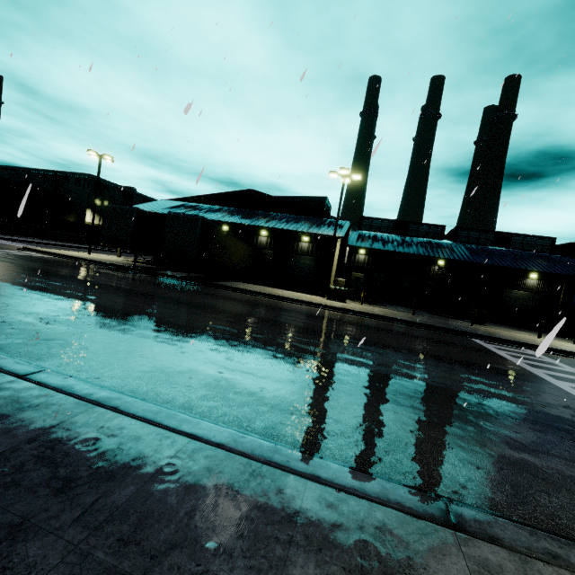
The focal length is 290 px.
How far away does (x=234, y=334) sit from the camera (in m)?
8.49

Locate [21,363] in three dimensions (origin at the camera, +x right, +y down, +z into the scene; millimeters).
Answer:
(-3695, 1053, 3988)

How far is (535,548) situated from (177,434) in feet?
10.8

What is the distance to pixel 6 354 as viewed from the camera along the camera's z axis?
4.67m

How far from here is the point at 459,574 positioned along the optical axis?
6.64 ft

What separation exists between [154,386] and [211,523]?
291 centimetres

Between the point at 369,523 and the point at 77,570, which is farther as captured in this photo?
the point at 369,523

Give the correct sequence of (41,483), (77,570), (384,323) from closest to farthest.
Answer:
(77,570) < (41,483) < (384,323)

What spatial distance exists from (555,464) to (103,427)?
239 inches

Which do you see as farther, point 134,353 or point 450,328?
point 450,328

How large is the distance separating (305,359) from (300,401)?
2322 mm

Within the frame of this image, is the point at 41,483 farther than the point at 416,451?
No

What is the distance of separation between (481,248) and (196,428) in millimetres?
37982

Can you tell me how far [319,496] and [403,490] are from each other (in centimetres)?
86

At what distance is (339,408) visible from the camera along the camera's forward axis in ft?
15.9

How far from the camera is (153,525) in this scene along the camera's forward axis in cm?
202

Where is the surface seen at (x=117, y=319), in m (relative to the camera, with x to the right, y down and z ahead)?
(-4.77, 0.89, 8.05)

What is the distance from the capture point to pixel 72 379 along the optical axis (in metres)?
3.78

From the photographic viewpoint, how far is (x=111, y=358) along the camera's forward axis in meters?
5.34

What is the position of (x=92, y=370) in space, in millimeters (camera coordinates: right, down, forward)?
(-3216, 1374, 4754)

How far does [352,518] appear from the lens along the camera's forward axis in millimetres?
2344

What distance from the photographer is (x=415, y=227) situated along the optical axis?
38062 mm

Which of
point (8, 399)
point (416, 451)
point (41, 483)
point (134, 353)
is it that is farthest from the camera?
point (134, 353)
